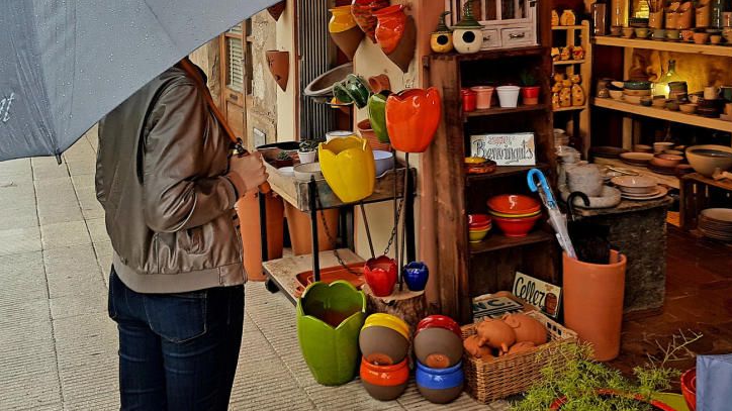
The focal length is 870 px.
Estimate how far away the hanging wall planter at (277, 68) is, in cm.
585.2
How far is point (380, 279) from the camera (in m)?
3.891
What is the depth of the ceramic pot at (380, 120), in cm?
418.8
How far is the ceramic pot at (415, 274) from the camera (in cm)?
391.0
